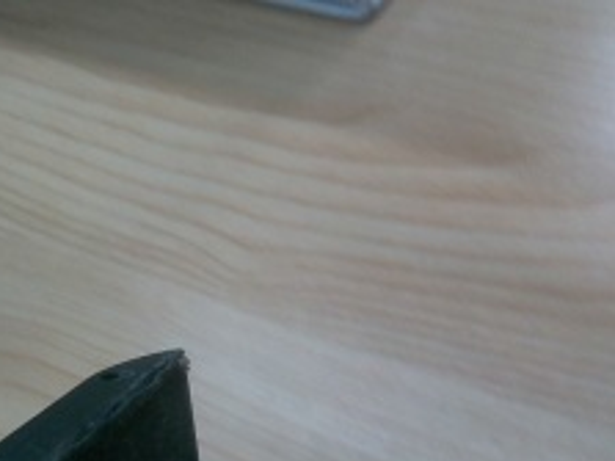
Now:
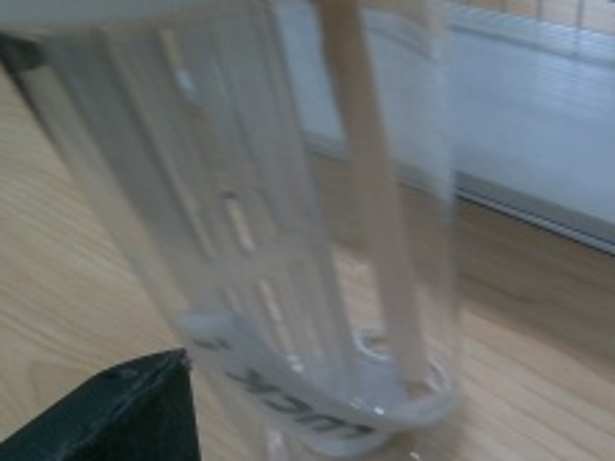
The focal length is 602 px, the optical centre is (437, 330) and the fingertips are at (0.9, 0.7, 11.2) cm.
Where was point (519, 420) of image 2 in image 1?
[5, 123]
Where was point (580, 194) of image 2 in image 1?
out of view
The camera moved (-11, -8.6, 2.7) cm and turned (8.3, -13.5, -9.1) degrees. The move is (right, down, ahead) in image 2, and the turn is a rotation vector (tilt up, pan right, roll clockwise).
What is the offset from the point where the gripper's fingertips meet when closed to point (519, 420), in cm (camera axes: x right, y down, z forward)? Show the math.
Same point in image 1: (5, 123)
Lens distortion: small
Corrected for the turn = (5, 123) rotated by (-8.3, 13.5, 9.1) degrees = (228, 190)
Disparity in x = 228 - 519 = -291 px
Pixels from centre = 228 - 437 = -209 px
Depth = (focal length × move right - pixels from centre × move ahead) / disparity = (602 × (-11) - (-209) × 2.7) / (-291) = (-6622 - (-564.3)) / (-291) = -6057.7 / (-291) = 20.8 cm
Right of the camera = (x - centre x) × depth / focal length = (519 - 437) × 20.8 / 602 = 2.8 cm
Down from the camera = (y - centre y) × depth / focal length = (420 - 330) × 20.8 / 602 = 3.1 cm
From the fingertips = (right, down, depth) - fingertips = (2.8, 3.1, 20.8) - (0.9, 0.7, 11.2) = (1.9, 2.4, 9.6) cm
Between the fingers? no
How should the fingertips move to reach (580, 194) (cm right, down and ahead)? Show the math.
Same point in image 1: out of view, so can't triangulate
Estimated depth ≈ 24.9 cm
Right of the camera = (x - centre x) × depth / focal length = (580 - 437) × 24.9 / 602 = 5.9 cm
Down from the camera = (y - centre y) × depth / focal length = (194 - 330) × 24.9 / 602 = -5.6 cm
From the fingertips = (right, down, depth) - fingertips = (5.9, -5.6, 24.9) - (0.9, 0.7, 11.2) = (5.0, -6.3, 13.7) cm
Between the fingers? no
